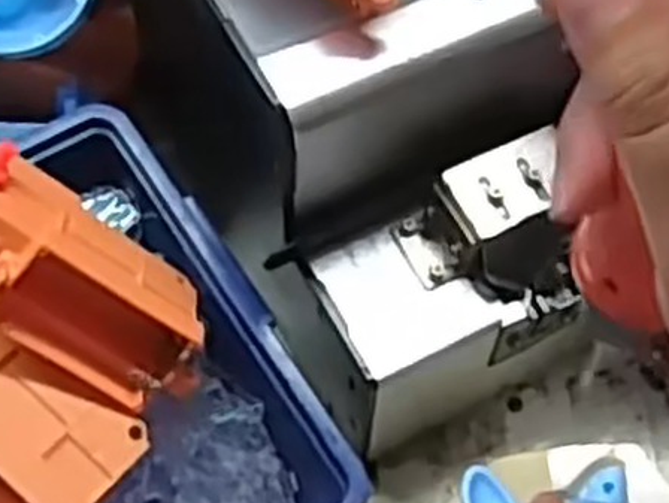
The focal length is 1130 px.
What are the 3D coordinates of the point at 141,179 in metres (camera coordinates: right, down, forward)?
(-0.065, -0.024, 0.384)

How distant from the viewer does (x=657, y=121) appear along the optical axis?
0.179 metres

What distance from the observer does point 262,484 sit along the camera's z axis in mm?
371

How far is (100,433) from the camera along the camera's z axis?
34.8 centimetres

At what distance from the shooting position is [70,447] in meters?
0.343

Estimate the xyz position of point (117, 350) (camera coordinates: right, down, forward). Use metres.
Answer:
(-0.067, 0.030, 0.352)

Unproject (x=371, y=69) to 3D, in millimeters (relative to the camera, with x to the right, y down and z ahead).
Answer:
(11, -51, 318)

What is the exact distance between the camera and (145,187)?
383 mm

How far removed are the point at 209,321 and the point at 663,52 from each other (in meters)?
0.226

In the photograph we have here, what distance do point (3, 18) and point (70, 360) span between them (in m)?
0.135

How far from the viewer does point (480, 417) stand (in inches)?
16.56

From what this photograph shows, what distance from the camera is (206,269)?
37.5 cm

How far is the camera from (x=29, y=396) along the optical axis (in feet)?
1.134

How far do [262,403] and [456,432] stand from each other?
3.29 inches

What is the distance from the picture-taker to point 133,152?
38.3 cm
